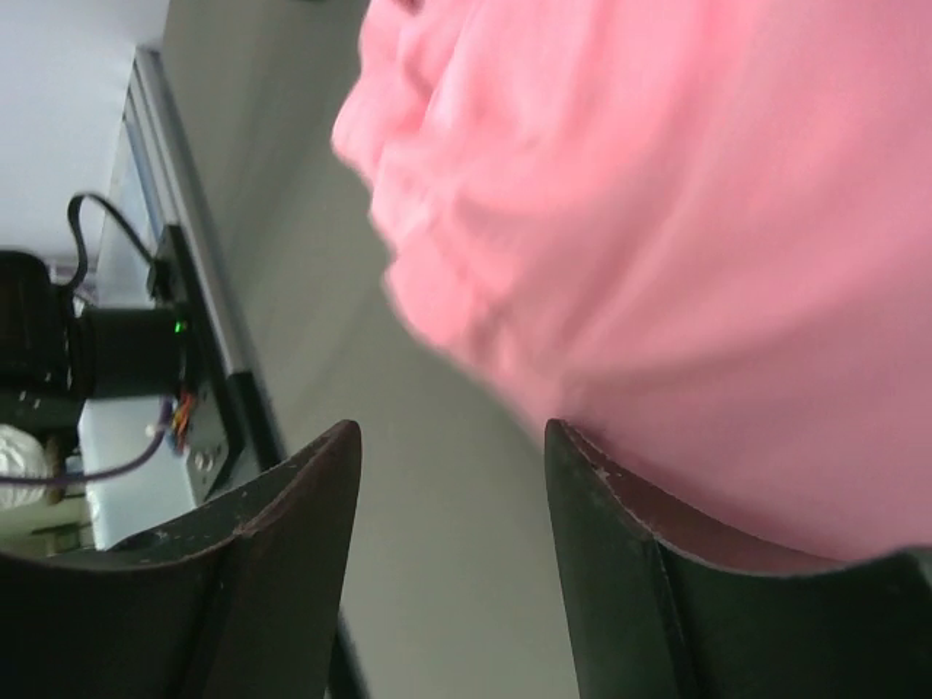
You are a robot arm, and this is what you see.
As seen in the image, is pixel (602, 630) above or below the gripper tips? below
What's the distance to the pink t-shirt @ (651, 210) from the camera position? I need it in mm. 126 mm
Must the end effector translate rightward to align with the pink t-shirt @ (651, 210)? yes
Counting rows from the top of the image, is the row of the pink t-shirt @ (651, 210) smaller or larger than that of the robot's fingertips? smaller
